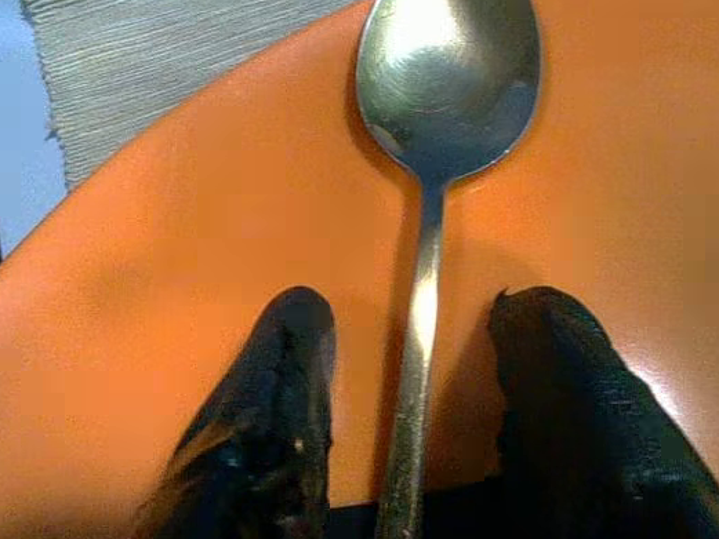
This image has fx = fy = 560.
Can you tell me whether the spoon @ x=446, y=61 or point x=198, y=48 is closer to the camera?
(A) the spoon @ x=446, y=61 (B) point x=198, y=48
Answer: A
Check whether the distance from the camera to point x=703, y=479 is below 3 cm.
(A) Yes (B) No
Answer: B
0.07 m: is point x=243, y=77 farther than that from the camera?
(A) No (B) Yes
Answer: B
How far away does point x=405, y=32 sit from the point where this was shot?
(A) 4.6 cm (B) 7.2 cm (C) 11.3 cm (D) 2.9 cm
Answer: C
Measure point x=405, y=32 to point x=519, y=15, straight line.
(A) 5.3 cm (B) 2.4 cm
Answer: B
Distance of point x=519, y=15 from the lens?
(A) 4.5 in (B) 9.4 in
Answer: A
